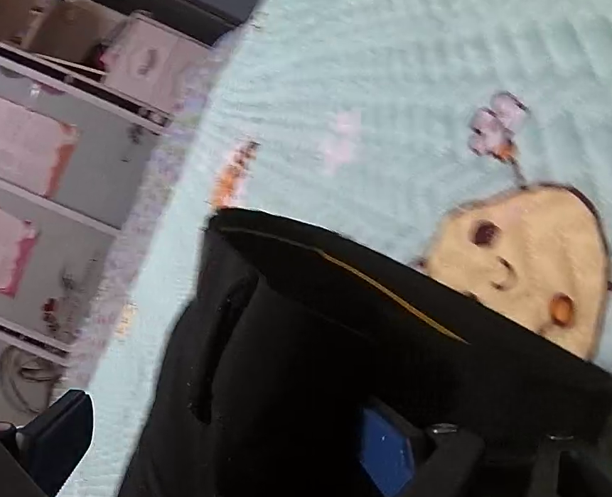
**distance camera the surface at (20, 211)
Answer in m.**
2.353 meters, roughly.

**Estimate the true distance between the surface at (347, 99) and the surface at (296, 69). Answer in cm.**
approx 16.1 centimeters

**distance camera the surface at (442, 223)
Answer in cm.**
It's 21.7 centimeters away.

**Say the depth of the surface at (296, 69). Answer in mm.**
Roughly 501 millimeters from the viewpoint.

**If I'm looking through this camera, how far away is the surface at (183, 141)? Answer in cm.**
Roughly 110.3 centimeters from the viewpoint.

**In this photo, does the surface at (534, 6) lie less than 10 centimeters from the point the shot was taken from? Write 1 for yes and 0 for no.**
0

